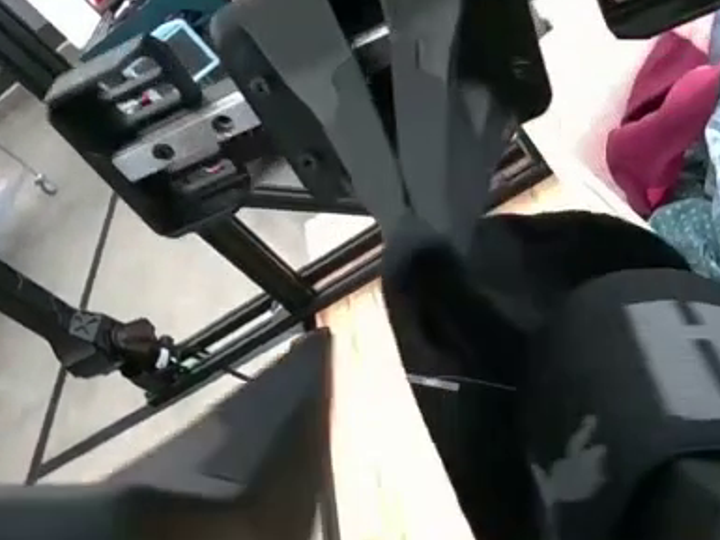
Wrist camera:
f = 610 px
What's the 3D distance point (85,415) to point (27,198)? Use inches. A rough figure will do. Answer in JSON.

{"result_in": 108}

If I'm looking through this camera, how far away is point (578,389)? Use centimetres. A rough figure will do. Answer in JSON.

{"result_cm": 9}

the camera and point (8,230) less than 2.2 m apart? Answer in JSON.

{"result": false}

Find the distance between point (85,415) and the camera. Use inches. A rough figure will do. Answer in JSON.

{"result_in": 100}

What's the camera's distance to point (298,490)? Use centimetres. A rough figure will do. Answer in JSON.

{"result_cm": 8}

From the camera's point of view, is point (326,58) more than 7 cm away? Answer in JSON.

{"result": true}

